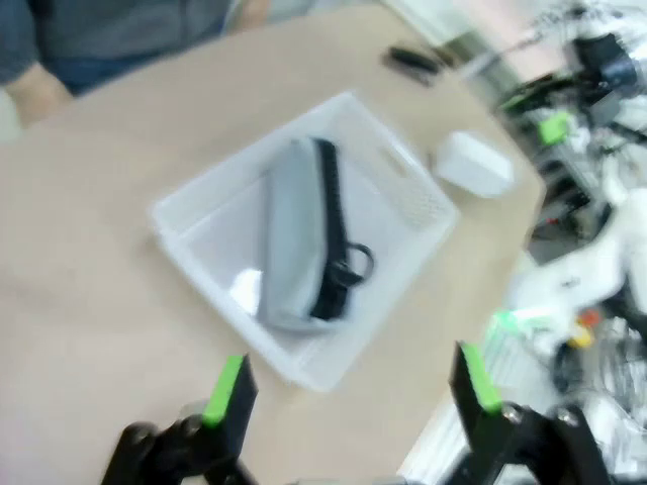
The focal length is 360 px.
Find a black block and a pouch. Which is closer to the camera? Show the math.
Black block: pixel (414, 61), depth ≈ 67.4 cm
Pouch: pixel (298, 243), depth ≈ 35.7 cm
Depths: 35.7 < 67.4
Closer to the camera: pouch
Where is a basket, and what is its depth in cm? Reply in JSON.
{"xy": [192, 237], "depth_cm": 36.1}
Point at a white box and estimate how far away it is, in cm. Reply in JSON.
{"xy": [475, 164], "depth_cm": 54.1}
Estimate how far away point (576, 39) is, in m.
0.27
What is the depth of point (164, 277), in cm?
33.7
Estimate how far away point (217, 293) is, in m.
0.30
